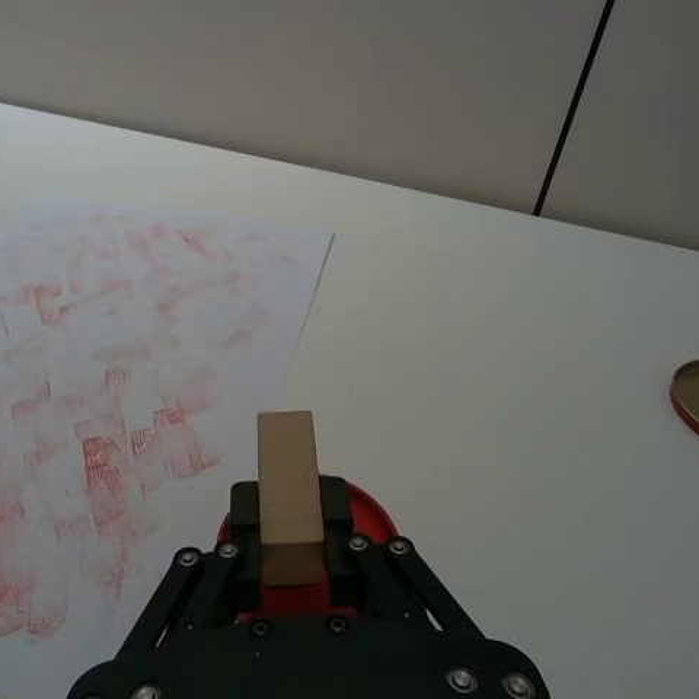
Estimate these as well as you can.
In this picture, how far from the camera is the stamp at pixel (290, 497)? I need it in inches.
About 6.4 in
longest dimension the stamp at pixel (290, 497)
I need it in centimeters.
About 5.0 cm
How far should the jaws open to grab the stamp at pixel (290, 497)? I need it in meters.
About 0.017 m
